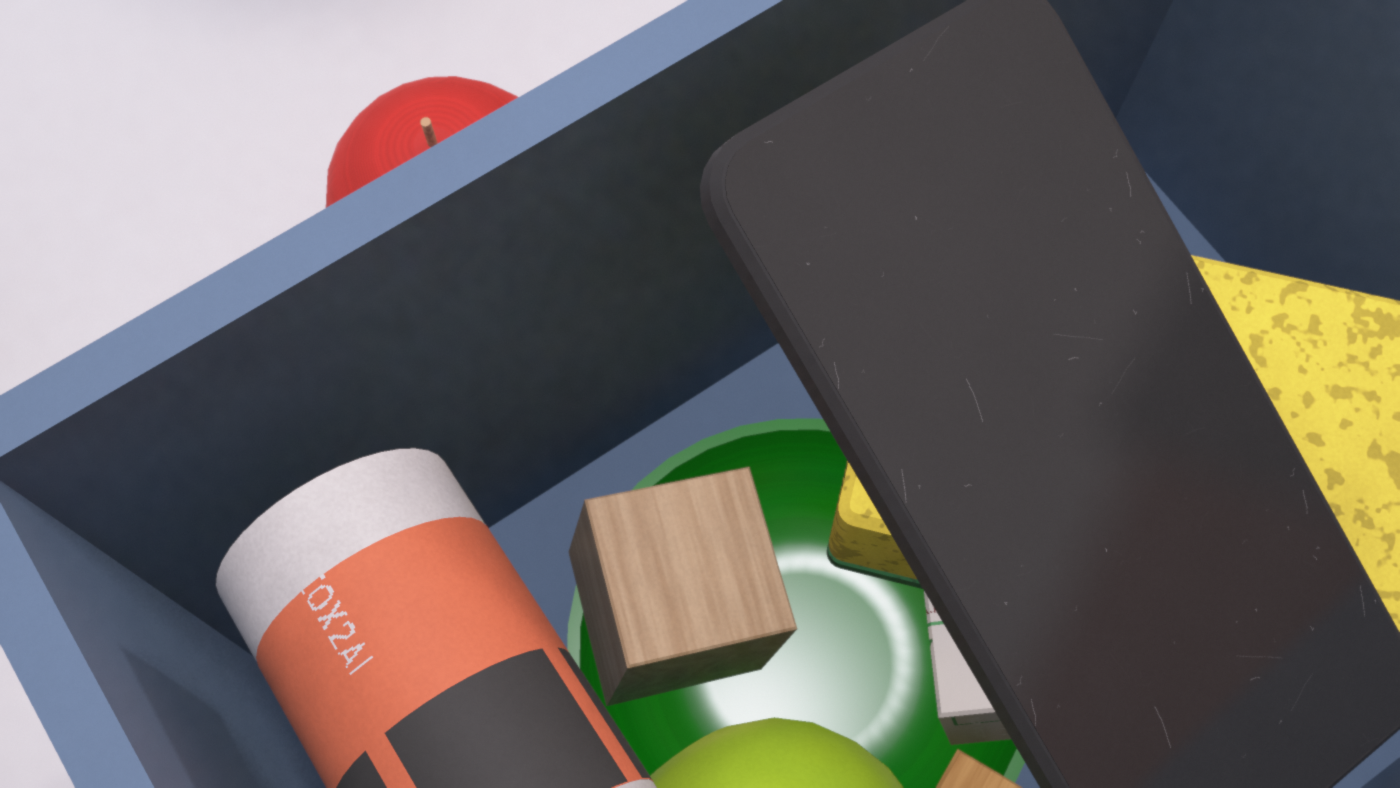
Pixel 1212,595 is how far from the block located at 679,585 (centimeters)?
12.0 centimetres
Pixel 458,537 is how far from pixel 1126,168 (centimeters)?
12.8 centimetres
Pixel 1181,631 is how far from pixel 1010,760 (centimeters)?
11.4 centimetres
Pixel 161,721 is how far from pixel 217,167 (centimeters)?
24.0 centimetres
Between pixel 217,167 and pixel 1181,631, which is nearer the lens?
pixel 1181,631
